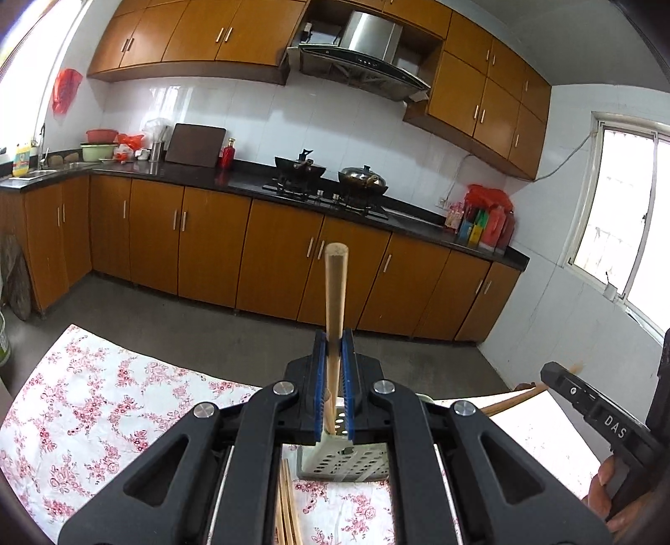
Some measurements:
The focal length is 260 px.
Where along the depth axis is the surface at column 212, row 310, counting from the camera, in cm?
144.3

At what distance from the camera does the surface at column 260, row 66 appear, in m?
1.082

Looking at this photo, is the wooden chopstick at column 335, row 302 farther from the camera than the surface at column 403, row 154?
No.

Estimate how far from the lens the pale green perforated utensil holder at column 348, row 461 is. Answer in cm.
22.6

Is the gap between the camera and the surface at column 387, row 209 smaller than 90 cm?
No.

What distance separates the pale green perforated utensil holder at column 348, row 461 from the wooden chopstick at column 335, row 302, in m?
0.231

